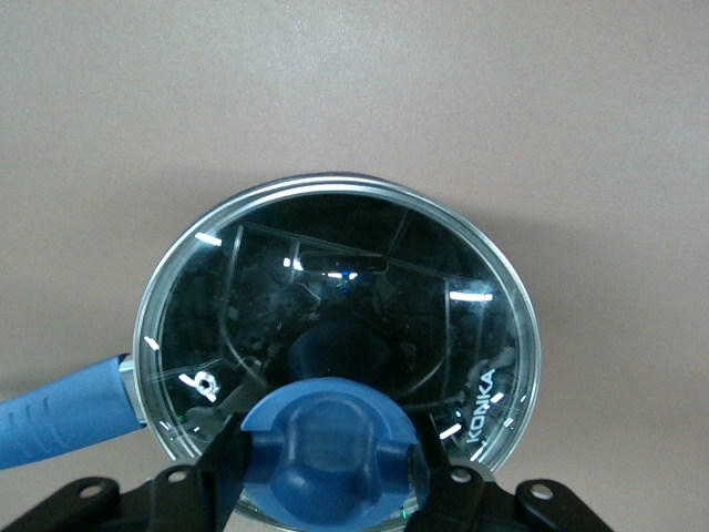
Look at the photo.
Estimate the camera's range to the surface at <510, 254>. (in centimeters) Looks like 25.9 centimeters.
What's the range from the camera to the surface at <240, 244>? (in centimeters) The surface at <240, 244> sits about 17.2 centimeters away.
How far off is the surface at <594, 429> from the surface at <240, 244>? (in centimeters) It's about 27.5 centimeters.
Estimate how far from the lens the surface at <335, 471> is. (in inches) 5.7 inches from the camera.
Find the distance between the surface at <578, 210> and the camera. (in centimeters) Looks like 25.1 centimeters.
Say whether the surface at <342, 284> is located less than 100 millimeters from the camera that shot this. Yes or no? No.
